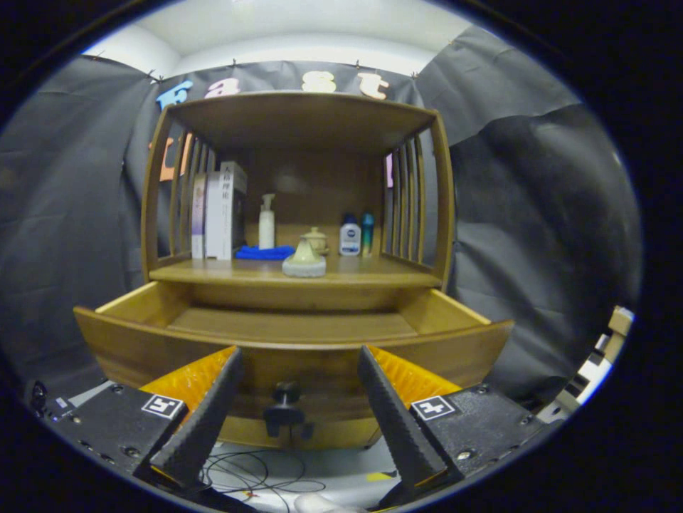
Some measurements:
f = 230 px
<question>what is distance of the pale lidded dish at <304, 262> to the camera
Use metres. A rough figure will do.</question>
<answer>It's roughly 0.38 metres from the lens.</answer>
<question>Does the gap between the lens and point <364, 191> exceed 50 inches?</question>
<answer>nope</answer>
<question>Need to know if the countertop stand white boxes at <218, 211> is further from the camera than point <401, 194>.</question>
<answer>nope</answer>
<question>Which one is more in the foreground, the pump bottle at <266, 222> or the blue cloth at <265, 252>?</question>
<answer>Should be the blue cloth.</answer>
